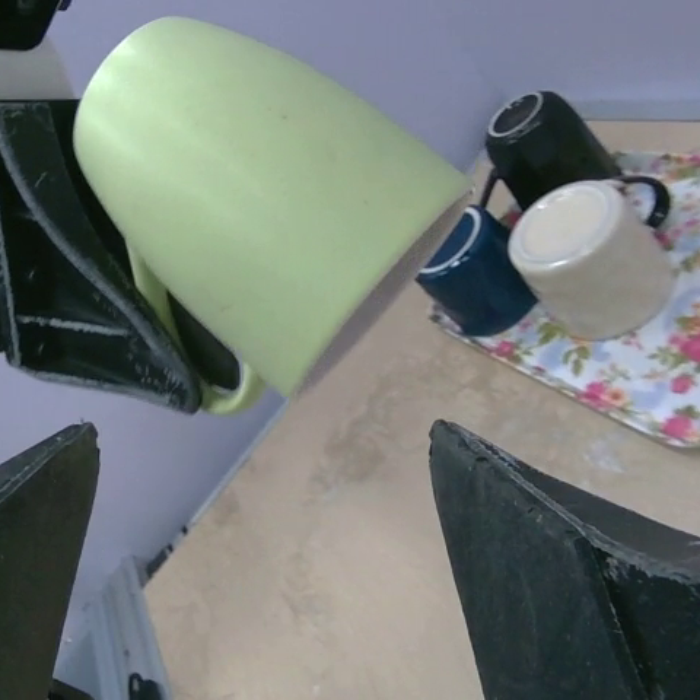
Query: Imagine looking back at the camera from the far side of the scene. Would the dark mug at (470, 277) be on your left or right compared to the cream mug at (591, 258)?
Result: Right
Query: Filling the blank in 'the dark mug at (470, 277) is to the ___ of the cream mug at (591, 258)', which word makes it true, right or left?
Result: Left
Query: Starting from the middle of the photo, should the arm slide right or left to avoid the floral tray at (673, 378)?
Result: Left
